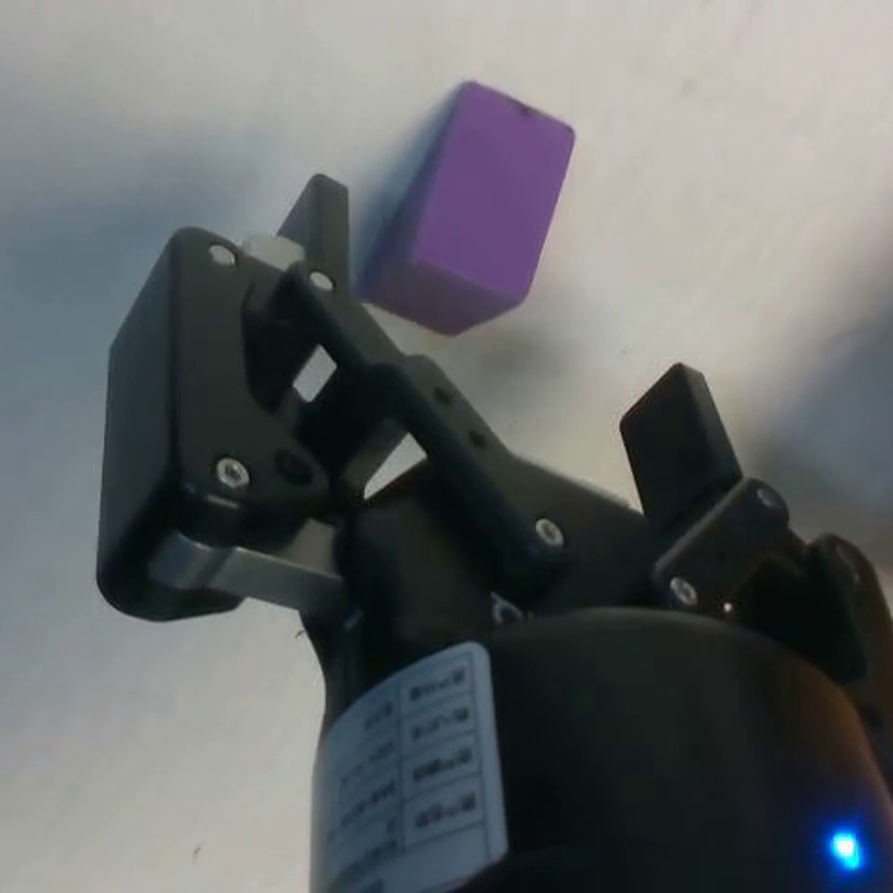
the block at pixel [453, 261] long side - 5.6 cm
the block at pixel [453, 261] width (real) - 3.2 cm
